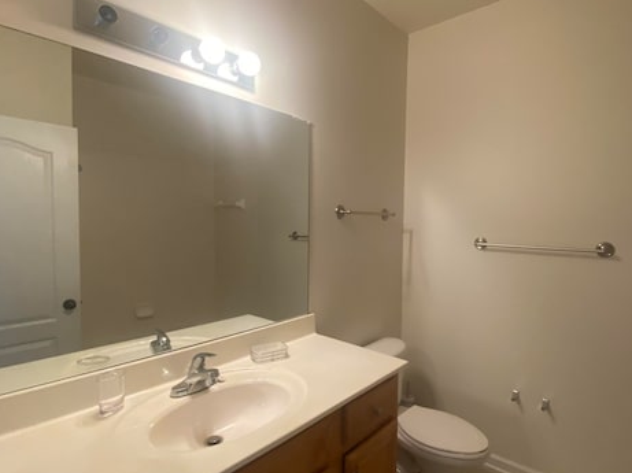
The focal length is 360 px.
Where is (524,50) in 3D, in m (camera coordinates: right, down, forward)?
(1.07, -0.95, 1.78)

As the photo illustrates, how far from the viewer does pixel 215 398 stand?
1154 millimetres

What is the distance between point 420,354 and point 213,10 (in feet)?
6.78

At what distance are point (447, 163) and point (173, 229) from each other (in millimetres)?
1534

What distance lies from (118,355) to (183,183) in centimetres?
60

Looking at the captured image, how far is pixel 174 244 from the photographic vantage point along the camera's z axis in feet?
4.36

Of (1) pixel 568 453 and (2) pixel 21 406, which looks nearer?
(2) pixel 21 406

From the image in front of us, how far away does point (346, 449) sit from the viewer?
43.8 inches

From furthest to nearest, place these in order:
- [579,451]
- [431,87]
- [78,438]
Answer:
1. [431,87]
2. [579,451]
3. [78,438]

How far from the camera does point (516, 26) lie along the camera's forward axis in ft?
5.93

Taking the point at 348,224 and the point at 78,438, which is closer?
the point at 78,438

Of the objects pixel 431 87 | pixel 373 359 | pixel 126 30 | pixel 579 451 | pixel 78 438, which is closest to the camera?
pixel 78 438

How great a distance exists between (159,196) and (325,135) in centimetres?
82

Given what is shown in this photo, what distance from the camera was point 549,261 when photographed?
5.66 ft

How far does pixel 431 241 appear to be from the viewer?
2166 mm

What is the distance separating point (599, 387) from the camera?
160cm

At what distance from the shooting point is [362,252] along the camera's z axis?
197 centimetres

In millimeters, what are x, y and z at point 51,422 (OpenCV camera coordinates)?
(-662, 472, 973)

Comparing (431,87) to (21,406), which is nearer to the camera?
(21,406)

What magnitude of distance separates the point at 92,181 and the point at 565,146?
1.95 m

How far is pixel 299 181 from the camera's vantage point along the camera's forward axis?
167 cm

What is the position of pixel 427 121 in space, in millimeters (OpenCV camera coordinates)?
(681, -697, 2163)

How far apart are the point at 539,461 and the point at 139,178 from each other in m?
2.27
